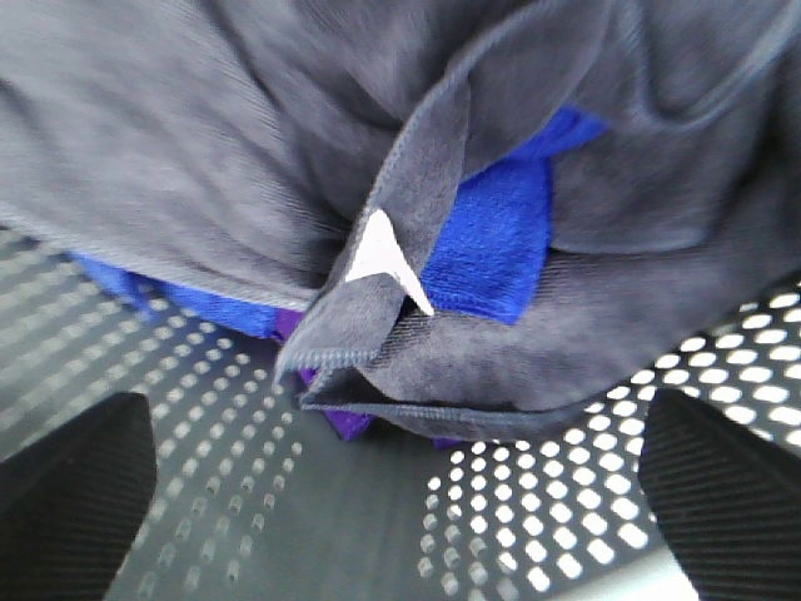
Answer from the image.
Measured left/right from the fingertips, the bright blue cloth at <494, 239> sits 1.4 in right.
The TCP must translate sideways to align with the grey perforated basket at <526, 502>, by 1.8 in right.
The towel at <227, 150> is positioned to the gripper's left.
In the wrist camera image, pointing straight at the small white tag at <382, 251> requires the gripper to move up.
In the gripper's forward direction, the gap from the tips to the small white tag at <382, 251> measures 2.8 in.
